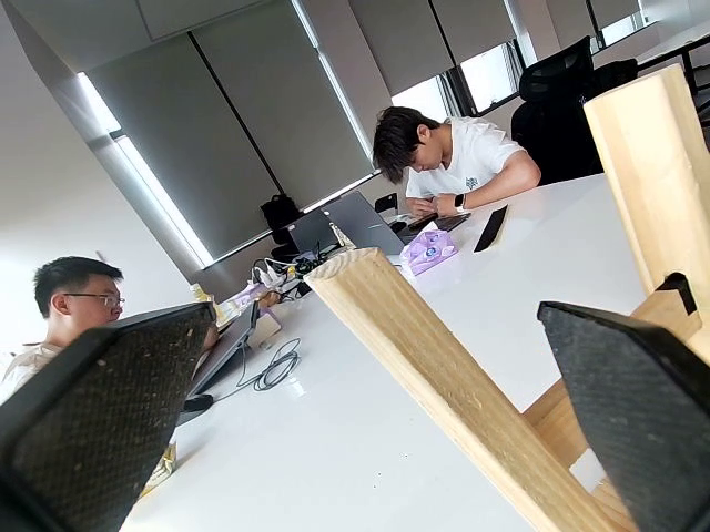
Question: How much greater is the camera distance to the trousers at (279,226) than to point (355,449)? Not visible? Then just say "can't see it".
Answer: can't see it

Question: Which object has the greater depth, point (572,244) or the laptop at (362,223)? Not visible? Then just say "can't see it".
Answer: The laptop at (362,223).

